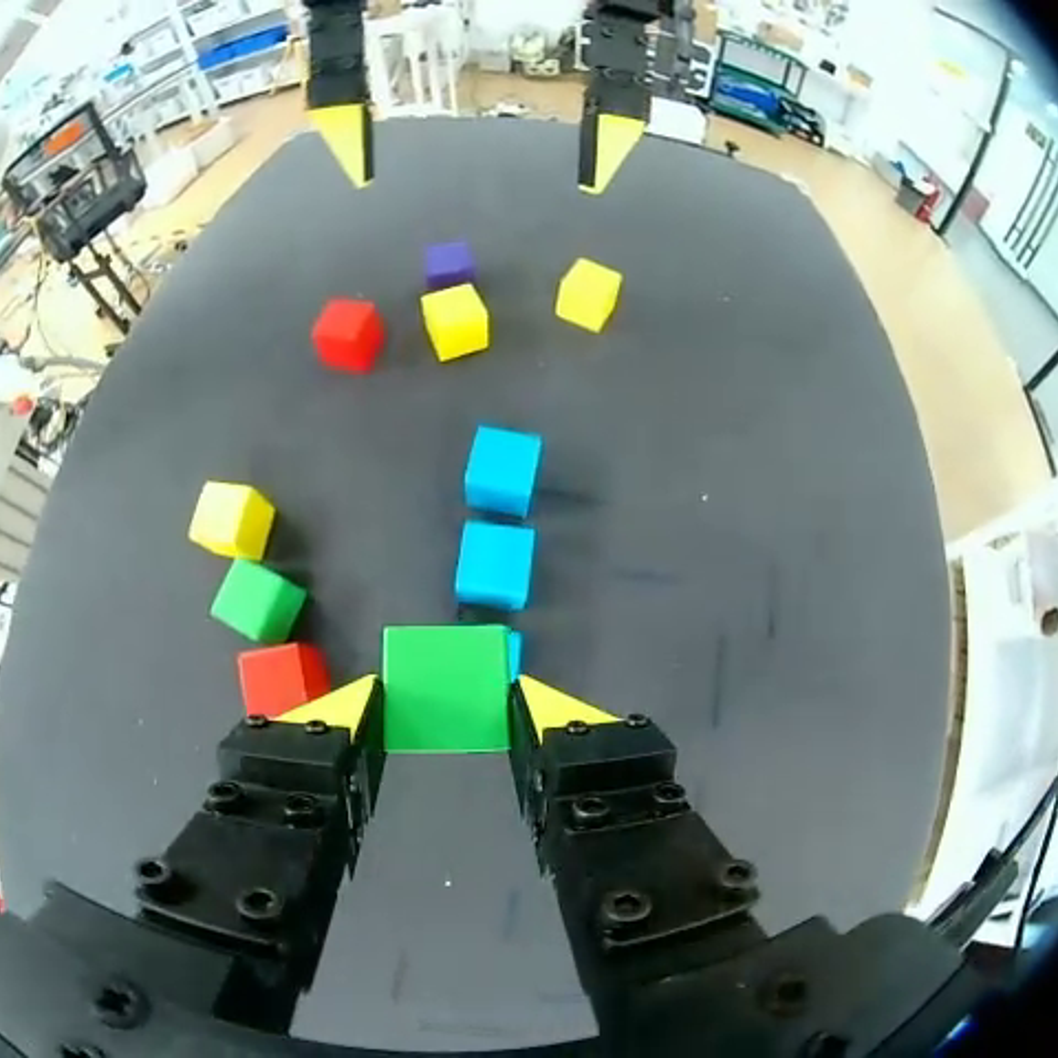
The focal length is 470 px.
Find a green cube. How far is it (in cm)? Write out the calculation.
Position in the image: (444, 673)
Edges: (384, 689), (508, 689)
Span in the image = 508 - 384 = 124 px
Actual span: about 2.9 cm
Distance from the camera = focal length * actual span / span in the image = 470 * 2.9 / 124 = 11.0 cm
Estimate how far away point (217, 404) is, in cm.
27.2
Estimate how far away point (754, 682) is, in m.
0.190
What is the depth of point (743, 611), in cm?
20.4
